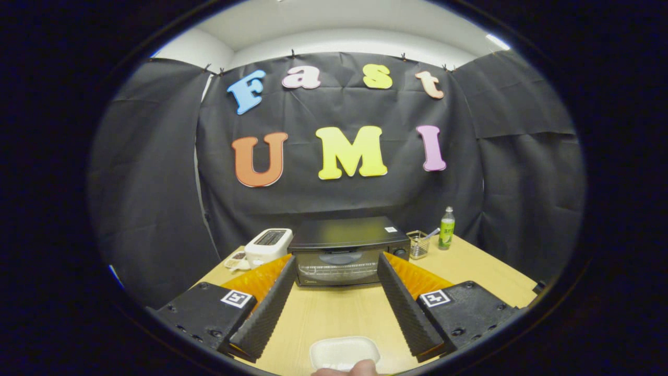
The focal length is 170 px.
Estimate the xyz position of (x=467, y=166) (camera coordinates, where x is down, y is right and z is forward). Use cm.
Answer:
(-17.1, 80.9, 80.9)

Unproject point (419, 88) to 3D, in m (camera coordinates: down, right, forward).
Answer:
(-0.764, 0.525, 0.795)

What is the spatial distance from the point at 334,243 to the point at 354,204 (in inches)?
16.03

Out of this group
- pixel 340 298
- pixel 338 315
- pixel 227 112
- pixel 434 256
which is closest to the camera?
pixel 338 315

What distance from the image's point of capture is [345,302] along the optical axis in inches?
14.40

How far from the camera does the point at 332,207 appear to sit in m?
0.796

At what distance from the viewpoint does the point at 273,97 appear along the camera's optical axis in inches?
29.69

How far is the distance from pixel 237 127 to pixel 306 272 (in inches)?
34.71

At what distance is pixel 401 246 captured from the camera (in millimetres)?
391

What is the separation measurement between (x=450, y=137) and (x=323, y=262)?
3.347 feet

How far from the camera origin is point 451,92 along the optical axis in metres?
0.778

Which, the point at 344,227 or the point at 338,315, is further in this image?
the point at 344,227

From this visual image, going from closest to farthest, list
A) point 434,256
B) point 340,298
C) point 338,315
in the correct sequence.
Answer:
point 338,315 → point 340,298 → point 434,256

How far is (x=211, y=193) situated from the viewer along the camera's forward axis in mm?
740

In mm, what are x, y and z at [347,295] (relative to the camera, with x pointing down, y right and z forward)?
(354, 26, 400)

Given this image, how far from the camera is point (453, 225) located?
544 millimetres

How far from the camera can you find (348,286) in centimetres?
43.1

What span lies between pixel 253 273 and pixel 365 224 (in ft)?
1.583

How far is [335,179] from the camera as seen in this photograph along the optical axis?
2.641ft

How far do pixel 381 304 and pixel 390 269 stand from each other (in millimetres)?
376

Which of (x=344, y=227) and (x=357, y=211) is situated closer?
(x=344, y=227)

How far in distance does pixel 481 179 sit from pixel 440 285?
1.157 metres
